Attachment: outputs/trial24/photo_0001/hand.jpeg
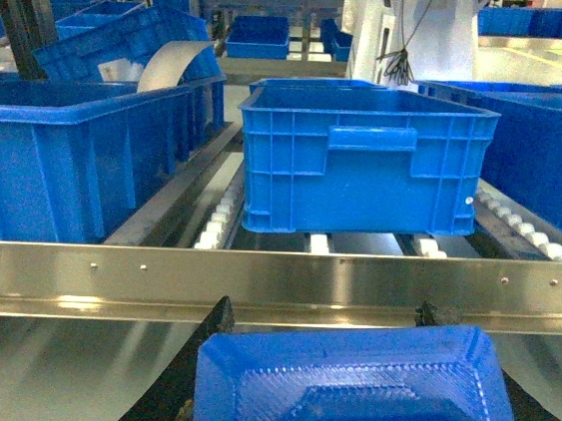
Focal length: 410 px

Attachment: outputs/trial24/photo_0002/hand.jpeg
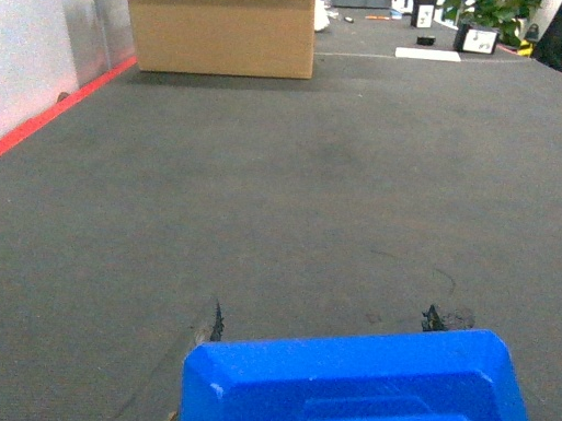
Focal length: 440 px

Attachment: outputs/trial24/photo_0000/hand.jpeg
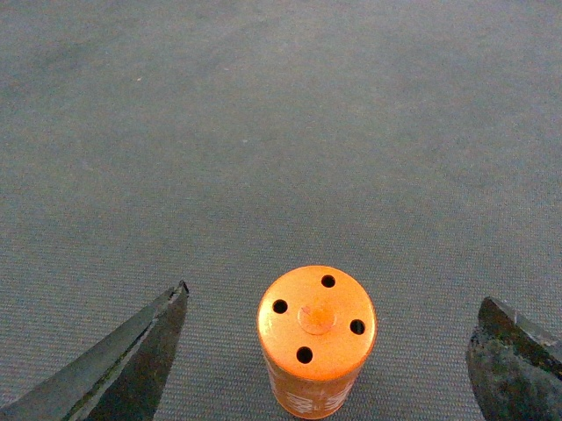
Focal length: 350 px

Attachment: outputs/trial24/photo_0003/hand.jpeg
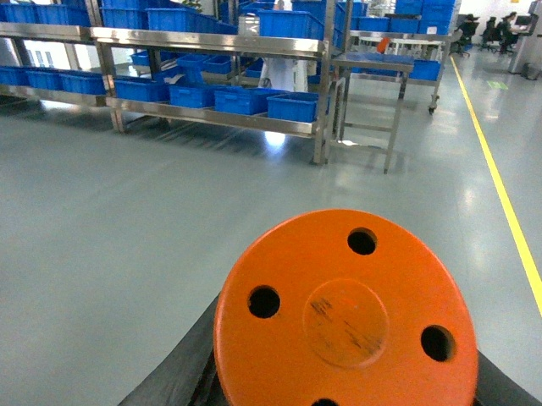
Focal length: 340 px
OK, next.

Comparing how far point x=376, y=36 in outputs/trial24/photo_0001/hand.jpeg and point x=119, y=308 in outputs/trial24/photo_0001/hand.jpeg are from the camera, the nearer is point x=119, y=308 in outputs/trial24/photo_0001/hand.jpeg.
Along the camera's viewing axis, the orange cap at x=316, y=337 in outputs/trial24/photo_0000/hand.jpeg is 13 cm out.
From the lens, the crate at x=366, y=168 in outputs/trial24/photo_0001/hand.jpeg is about 50 cm away.
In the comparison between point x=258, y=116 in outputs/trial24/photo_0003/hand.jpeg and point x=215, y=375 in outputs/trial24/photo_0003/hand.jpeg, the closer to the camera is point x=215, y=375 in outputs/trial24/photo_0003/hand.jpeg.
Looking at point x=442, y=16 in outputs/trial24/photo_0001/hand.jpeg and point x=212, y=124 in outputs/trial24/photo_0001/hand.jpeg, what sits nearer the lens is point x=212, y=124 in outputs/trial24/photo_0001/hand.jpeg.
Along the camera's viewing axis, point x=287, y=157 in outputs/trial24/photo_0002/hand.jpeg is 72 cm out.
